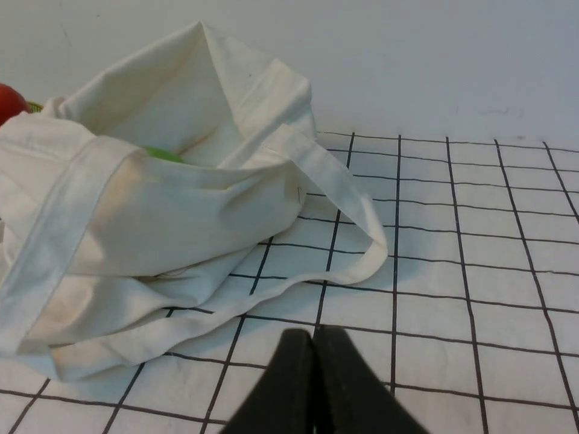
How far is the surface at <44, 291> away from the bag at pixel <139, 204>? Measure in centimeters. 7.4 cm
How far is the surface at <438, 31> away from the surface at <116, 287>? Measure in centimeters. 38.4 cm
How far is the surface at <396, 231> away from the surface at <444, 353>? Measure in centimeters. 13.2 cm
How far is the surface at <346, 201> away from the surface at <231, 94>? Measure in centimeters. 14.7 cm
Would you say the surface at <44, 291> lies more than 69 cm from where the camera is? no
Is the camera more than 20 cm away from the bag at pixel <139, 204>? yes
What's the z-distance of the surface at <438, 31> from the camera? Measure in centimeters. 52.9 cm
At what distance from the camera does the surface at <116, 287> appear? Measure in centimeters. 34.6 cm
